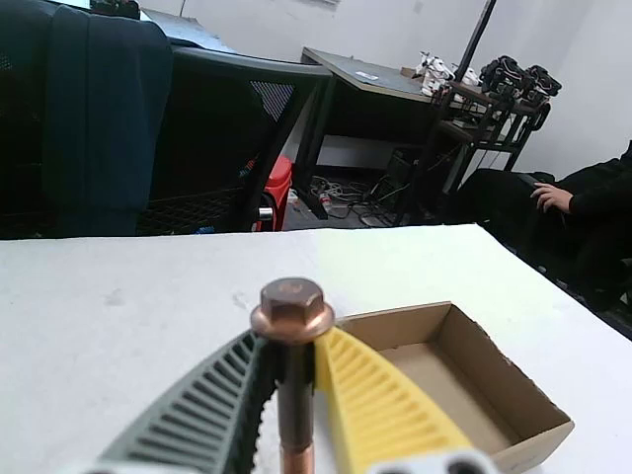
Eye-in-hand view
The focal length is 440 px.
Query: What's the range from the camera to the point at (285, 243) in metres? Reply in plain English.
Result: Maybe 0.60 m.
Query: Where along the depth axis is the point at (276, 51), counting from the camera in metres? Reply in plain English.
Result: Roughly 2.33 m.
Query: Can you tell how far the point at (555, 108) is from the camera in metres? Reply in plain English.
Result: It's roughly 2.45 m from the lens.
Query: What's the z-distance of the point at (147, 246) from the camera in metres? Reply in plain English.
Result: I'd estimate 0.52 m.
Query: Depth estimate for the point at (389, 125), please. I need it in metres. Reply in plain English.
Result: Around 2.57 m.
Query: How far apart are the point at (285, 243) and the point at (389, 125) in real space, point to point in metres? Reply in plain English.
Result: They're about 2.13 m apart.
